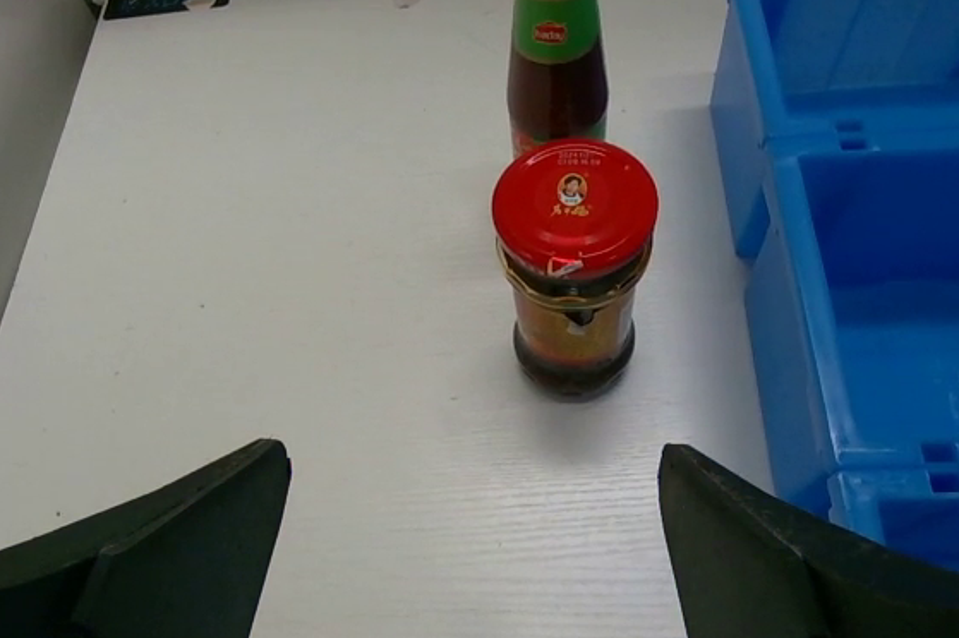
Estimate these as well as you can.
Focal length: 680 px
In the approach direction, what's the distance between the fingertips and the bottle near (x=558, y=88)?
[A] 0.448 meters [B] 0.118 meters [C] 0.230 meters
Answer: [C] 0.230 meters
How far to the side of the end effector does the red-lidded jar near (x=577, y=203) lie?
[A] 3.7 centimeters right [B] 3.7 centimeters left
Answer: [A] 3.7 centimeters right
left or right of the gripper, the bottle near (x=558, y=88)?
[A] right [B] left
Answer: [A] right
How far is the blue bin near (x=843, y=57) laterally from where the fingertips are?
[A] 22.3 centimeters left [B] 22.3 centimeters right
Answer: [B] 22.3 centimeters right
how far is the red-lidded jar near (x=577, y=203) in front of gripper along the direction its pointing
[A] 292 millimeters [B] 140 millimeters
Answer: [B] 140 millimeters
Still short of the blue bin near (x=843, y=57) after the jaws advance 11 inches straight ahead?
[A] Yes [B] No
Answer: [A] Yes
